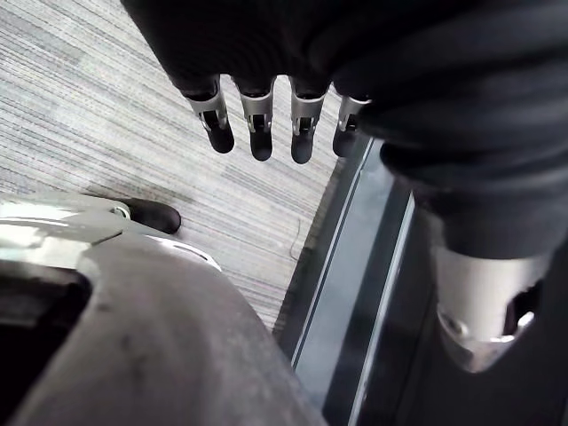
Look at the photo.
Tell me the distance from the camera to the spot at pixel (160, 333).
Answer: around 85 mm
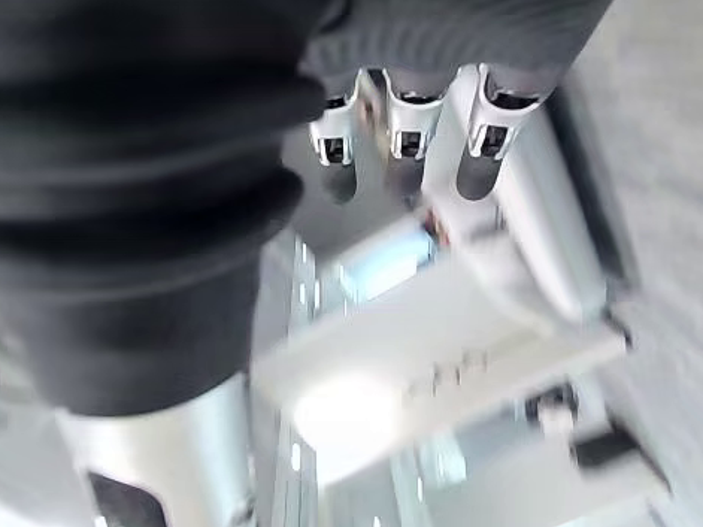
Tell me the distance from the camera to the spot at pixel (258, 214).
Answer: around 67 mm
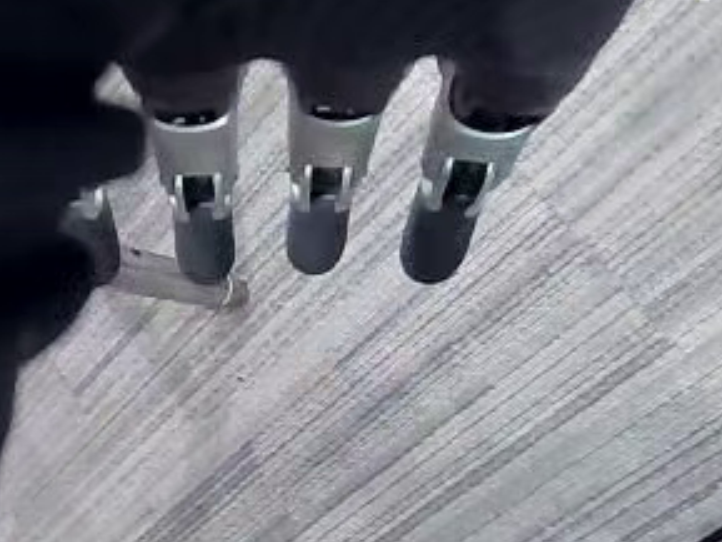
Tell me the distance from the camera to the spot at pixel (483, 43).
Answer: around 98 mm
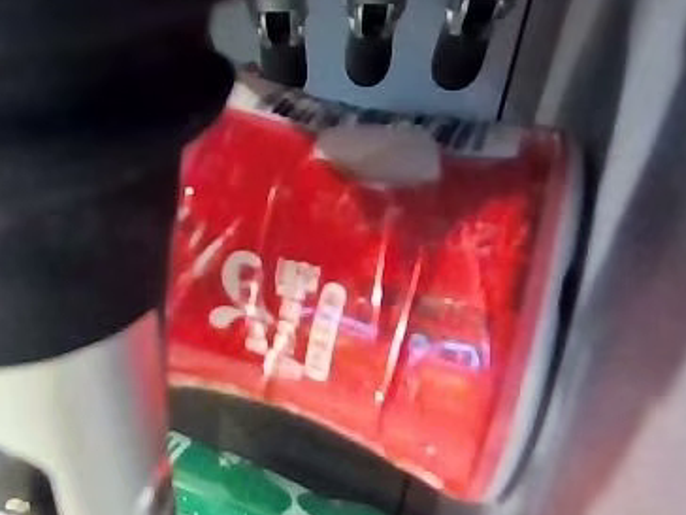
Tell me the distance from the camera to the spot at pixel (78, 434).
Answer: around 73 mm
